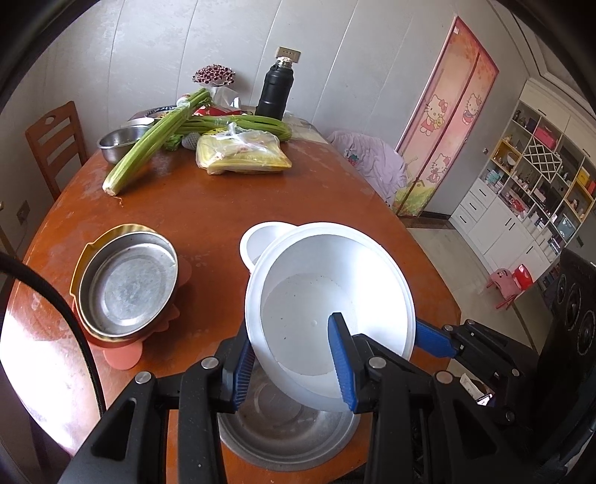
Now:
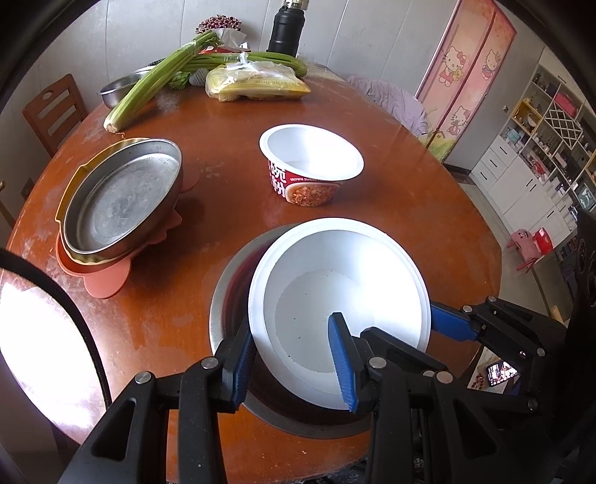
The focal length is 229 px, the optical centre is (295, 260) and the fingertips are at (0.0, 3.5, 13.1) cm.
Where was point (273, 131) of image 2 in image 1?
[251, 232]
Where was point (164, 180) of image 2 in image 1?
[163, 275]
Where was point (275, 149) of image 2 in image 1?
[253, 251]
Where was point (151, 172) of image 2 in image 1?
[151, 263]
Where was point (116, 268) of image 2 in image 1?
[130, 348]
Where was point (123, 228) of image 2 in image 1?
[132, 313]
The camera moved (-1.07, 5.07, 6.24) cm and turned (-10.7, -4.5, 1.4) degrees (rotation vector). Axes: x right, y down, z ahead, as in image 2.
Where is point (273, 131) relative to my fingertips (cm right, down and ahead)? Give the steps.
Same point in image 1: (251, 232)
Lens distortion: too large to triangulate
Depth by eye ≈ 21.7 cm
Right of the camera ≈ -2.4 cm
Down from the camera ≈ -13.8 cm
From the fingertips = (right, down, depth) − fingertips = (-2.4, -13.8, 21.7) − (0.0, 3.5, 13.1) = (-2.4, -17.3, 8.6) cm
Between the fingers? no
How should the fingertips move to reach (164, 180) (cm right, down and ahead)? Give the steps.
Same point in image 1: (163, 275)
Lens distortion: too large to triangulate
Depth by eye ≈ 17.8 cm
Right of the camera ≈ -12.1 cm
Down from the camera ≈ -7.4 cm
From the fingertips = (right, down, depth) − fingertips = (-12.1, -7.4, 17.8) − (0.0, 3.5, 13.1) = (-12.1, -10.9, 4.7) cm
Between the fingers? no
